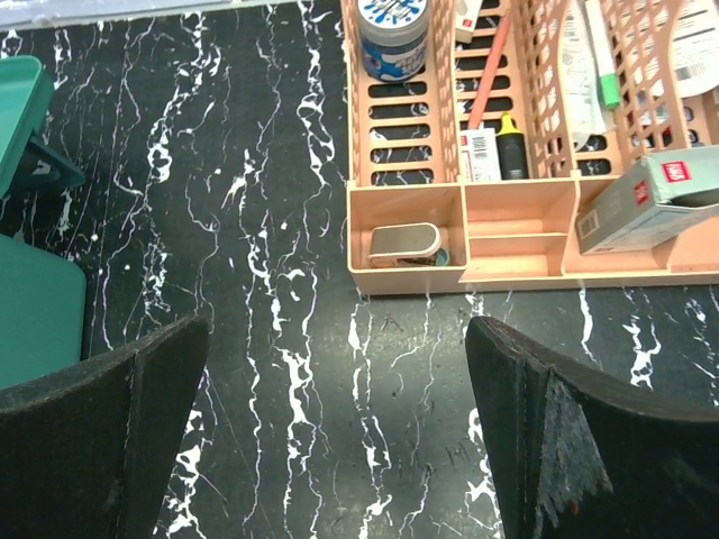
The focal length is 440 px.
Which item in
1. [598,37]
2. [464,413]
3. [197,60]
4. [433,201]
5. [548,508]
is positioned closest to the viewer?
[548,508]

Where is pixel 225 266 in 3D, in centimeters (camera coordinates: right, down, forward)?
(-12.5, -0.6, 41.0)

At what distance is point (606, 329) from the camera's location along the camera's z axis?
14.55 inches

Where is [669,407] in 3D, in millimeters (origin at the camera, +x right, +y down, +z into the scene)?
(50, 21, 70)

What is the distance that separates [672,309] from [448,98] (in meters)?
0.26

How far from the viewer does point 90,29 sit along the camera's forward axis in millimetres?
488

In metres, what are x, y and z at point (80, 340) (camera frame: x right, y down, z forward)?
(-0.251, 0.060, 0.393)

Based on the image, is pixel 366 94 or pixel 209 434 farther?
pixel 366 94

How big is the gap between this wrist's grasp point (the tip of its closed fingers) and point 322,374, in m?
0.24

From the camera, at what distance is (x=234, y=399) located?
0.38 meters

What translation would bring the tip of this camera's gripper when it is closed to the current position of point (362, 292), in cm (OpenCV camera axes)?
(1.0, -0.1, 23.3)

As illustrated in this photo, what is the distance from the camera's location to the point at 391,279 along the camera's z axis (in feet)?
1.09

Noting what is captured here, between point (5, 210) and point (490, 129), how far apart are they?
1.591 feet

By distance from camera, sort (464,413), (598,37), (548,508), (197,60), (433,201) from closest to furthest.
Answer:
(548,508) < (433,201) < (464,413) < (598,37) < (197,60)

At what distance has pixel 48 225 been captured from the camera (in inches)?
17.15

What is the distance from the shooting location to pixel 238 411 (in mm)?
379

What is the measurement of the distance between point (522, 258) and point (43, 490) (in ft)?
1.19

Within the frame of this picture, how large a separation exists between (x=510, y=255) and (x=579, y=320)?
3.16 inches

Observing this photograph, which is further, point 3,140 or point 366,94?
point 366,94

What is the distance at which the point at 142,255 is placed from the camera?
16.53 inches

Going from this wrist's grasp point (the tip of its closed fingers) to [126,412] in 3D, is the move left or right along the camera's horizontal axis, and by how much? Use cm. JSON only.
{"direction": "left", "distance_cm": 4.2}

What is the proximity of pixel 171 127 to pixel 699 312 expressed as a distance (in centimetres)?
51.9

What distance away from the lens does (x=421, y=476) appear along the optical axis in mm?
355

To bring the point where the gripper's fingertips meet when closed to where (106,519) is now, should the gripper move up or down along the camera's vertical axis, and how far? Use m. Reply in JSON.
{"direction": "down", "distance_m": 0.032}

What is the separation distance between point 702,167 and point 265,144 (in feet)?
1.15

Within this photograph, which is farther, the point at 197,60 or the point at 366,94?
the point at 197,60

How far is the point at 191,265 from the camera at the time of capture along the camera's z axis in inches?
16.28
